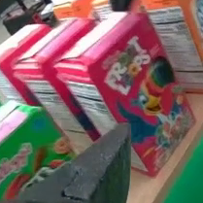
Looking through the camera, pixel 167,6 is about 26.5 cm away.
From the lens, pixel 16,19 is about 405.9 cm away.
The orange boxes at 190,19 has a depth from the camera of 26.7 cm.
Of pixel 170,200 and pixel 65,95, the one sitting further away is pixel 170,200.
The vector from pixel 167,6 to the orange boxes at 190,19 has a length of 2.4 cm.
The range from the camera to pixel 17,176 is 19.4 cm.
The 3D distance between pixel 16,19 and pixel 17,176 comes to 413.2 cm.
